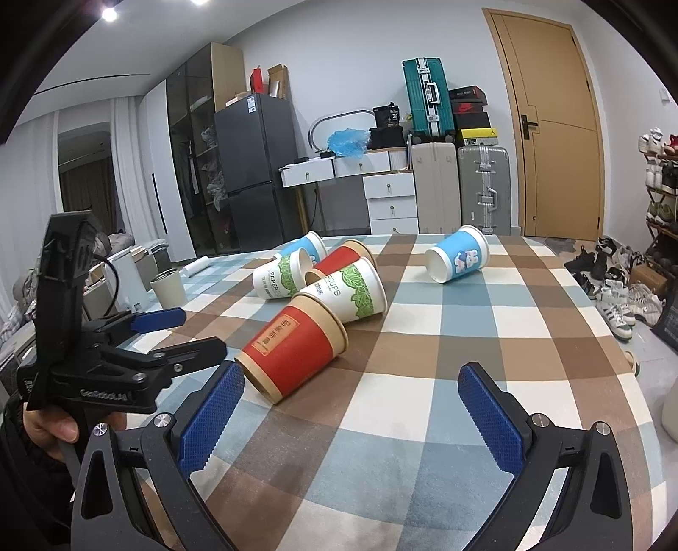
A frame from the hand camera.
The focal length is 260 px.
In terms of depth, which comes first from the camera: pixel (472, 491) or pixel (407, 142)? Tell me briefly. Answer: Should be pixel (472, 491).
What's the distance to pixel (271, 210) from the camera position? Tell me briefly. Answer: Estimated at 6.7 feet.
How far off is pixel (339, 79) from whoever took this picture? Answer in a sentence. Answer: It's about 5.6 feet away.
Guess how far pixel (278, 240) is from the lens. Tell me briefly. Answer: 7.1 feet, roughly.
